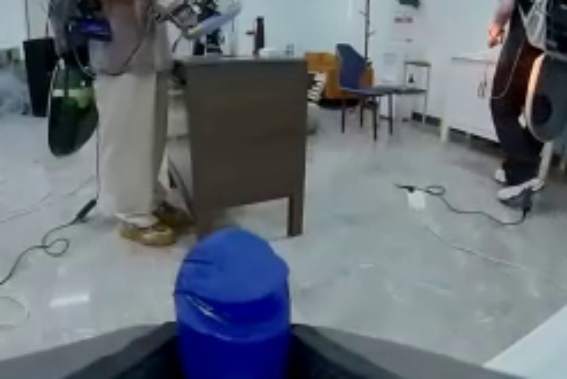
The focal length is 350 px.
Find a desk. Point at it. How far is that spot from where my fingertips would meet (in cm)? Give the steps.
Where the fingertips would meet: at (222, 321), depth: about 10.7 cm
Desk: at (246, 127), depth: about 127.2 cm
Forward = object depth - fingertip depth = 127.2 - 10.7 = 116.5 cm
Right of the fingertips: about 1.5 cm
Down from the fingertips: about -16.7 cm
Total distance = sqrt(forward^2 + right^2 + down^2) = sqrt(116.5^2 + 1.5^2 + (-16.7)^2) = 117.7 cm
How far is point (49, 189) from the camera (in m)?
1.997
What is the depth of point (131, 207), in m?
1.471
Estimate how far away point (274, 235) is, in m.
1.505
